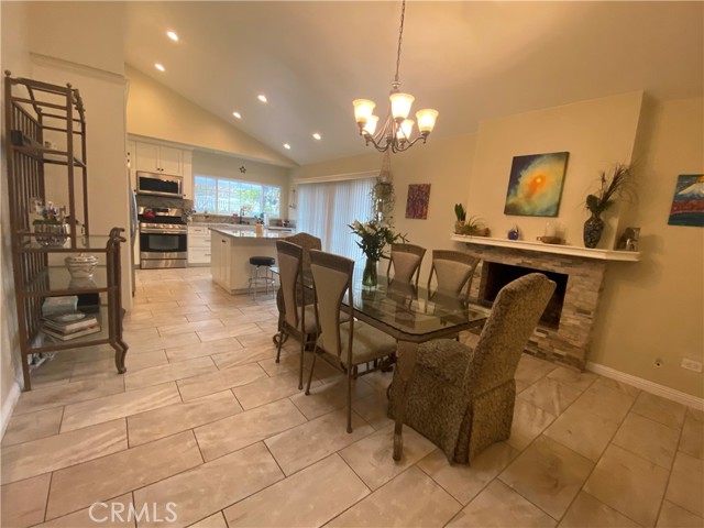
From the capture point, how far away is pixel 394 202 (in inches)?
197

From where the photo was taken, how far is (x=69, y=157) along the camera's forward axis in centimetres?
210

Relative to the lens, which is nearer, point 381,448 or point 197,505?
point 197,505

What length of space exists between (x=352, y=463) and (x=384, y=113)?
397 centimetres

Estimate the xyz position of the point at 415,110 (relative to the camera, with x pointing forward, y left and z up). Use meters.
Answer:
(3.88, -0.80, 1.95)

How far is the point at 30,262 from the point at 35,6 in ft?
7.74

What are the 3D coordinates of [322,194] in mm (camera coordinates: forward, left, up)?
(6887, 659, 1580)

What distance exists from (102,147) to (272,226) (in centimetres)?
476

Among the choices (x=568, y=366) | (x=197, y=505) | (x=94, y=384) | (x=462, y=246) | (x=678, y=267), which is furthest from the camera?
(x=462, y=246)

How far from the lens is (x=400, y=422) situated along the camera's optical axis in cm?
175

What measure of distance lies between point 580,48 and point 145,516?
13.3 feet

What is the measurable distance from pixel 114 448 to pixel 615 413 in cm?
339

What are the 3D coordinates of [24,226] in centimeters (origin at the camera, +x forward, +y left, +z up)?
(210, 226, 26)

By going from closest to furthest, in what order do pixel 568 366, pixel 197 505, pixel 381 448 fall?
pixel 197 505 → pixel 381 448 → pixel 568 366

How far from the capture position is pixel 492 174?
142 inches

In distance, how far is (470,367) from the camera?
5.35ft

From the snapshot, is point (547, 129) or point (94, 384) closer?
point (94, 384)

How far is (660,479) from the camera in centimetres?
174

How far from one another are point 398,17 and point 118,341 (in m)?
3.53

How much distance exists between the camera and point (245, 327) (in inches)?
134

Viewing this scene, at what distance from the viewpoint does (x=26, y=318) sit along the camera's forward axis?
216 centimetres

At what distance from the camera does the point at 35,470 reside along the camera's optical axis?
146 centimetres

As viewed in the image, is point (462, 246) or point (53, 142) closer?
point (53, 142)
